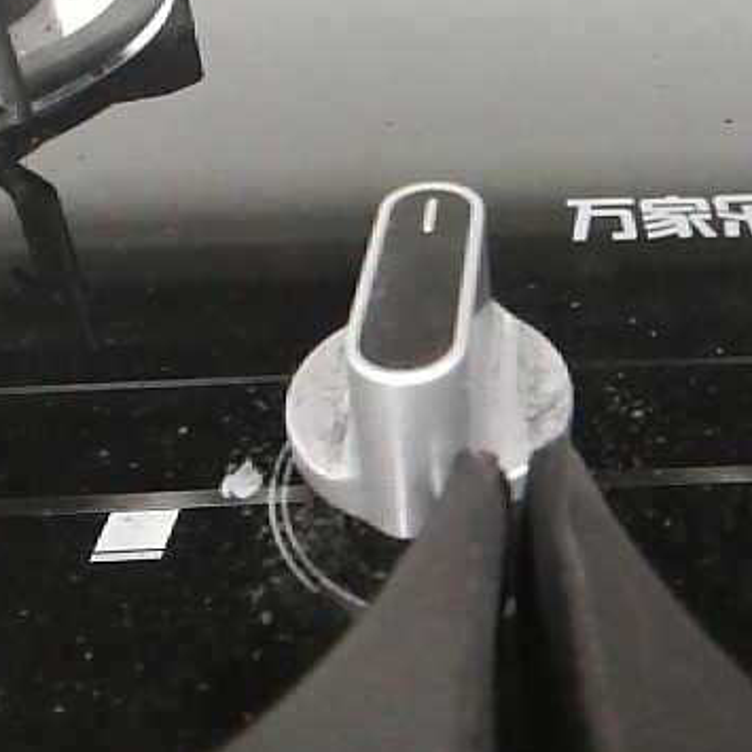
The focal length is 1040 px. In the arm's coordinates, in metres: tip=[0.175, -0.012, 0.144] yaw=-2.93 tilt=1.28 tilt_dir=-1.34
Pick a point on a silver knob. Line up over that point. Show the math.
Silver knob: pixel (422, 346)
Where the gripper would land: (519, 707)
Error right in the image ≈ -0.011 m
Error up in the image ≈ 0.023 m
Image right, in the arm's axes = (cos(yaw), sin(yaw)) = (cos(-2.93), sin(-2.93)) = (-0.978, -0.210)
Image up, in the arm's axes = (-sin(yaw), cos(yaw)) = (0.210, -0.978)
Move = error right × image right + error up × image up = -0.011 × (-0.978, -0.210) + 0.023 × (0.210, -0.978) = (0.016, -0.020) m
Goal = tip + move = (0.175, -0.012) + (0.016, -0.020) = (0.191, -0.032) m
Length of the move = √(0.016² + (-0.020)²) = 0.026 m
Lined up before the move (within 0.02 m)? 0.026 ≥ 0.02, so no
